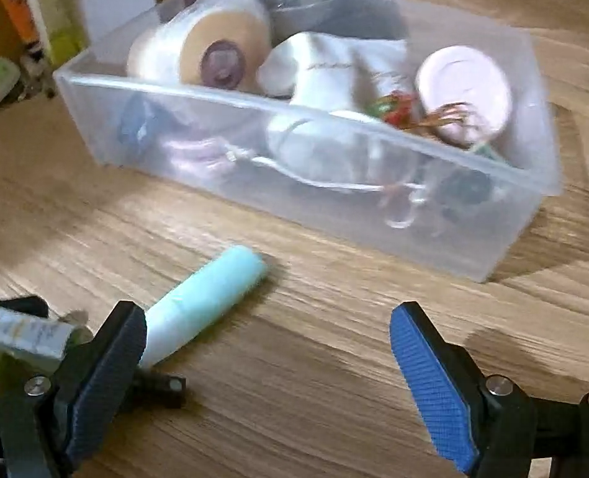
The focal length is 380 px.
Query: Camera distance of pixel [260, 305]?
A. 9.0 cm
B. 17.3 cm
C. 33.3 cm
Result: B. 17.3 cm
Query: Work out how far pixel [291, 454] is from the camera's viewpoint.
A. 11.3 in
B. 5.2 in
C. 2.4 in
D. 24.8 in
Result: B. 5.2 in
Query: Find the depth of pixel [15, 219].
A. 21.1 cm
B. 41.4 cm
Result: A. 21.1 cm
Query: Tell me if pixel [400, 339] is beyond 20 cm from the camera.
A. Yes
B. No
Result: B. No
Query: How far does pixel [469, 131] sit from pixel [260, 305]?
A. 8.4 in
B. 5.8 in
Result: B. 5.8 in
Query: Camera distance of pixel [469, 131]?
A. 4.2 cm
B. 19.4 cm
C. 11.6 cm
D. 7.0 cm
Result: B. 19.4 cm
